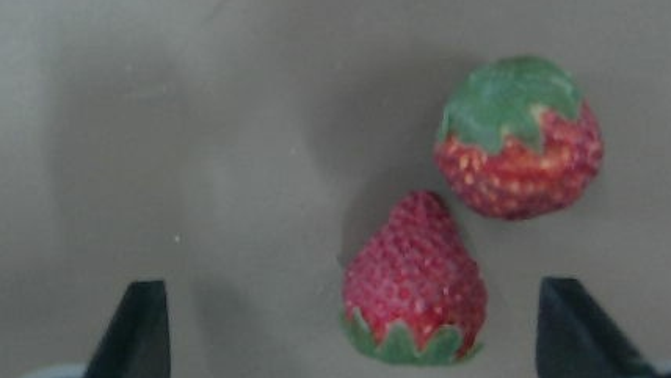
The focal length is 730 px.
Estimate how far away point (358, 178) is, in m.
0.162
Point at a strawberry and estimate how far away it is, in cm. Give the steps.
Pixel: (519, 138)
Edges: (474, 70), (557, 209)
Span in pixels = √((557 − 474)² + (209 − 70)²) = 162 px
Real span ≈ 3.1 cm
Distance = focal length × real span / span in pixels = 730 × 3.1 / 162 = 14.0 cm
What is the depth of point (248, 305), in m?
0.169
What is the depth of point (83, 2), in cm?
13.9
